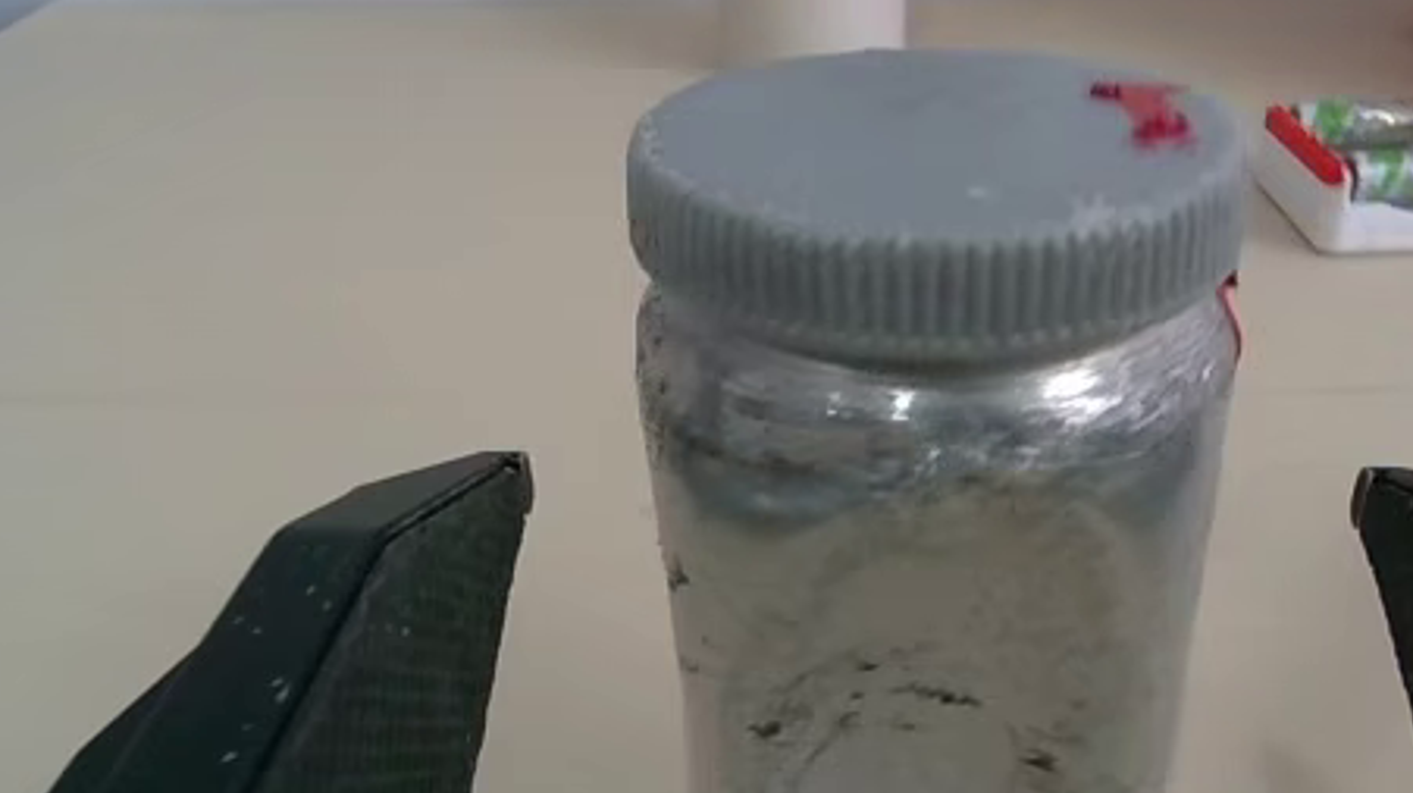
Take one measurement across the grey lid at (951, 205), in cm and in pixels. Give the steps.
Real span ≈ 4.0 cm
Endpoints: (631, 205), (1242, 205)
Apparent span = 1242 − 631 = 611 px
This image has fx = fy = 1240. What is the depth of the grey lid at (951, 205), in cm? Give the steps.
Distance from the camera = focal length × real span ÷ apparent span = 1240 × 4.0 ÷ 611 = 8.1 cm
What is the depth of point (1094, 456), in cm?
8.0
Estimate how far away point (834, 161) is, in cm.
8.1
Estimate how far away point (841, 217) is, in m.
0.073
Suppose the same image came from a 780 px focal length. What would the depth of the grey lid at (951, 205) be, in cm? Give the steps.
Distance from the camera = focal length × real span ÷ apparent span = 780 × 4.0 ÷ 611 = 5.1 cm
